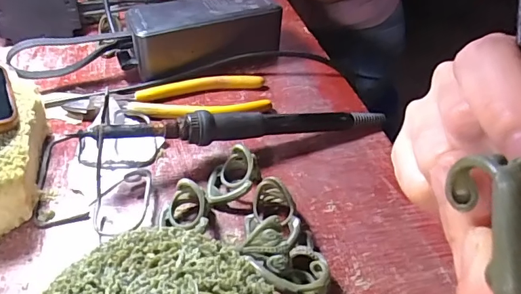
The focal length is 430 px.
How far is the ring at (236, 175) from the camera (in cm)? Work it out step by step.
Opposite edges: (253, 154), (212, 204)
Actual size ≈ 4.0 cm
Size in pixels = √((253 - 212)² + (204 - 154)²) = 65 px
Depth = focal length · actual size / size in pixels = 430 · 4.0 / 65 = 26.5 cm
